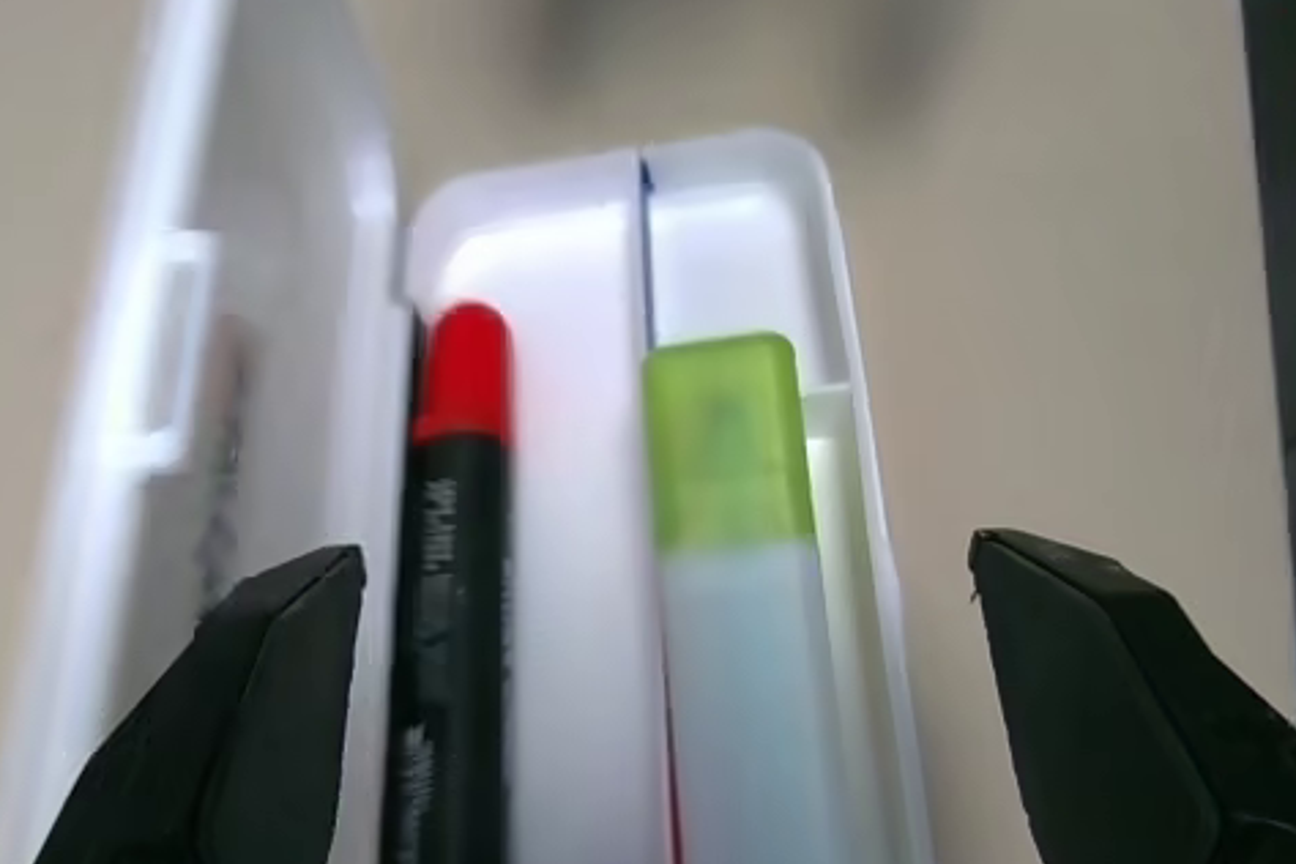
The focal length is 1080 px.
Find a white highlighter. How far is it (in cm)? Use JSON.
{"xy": [739, 671], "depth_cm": 16.9}
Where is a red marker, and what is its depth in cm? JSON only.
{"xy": [455, 657], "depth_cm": 18.1}
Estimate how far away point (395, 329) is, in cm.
21.2
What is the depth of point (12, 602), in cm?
21.8
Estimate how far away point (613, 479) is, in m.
0.202
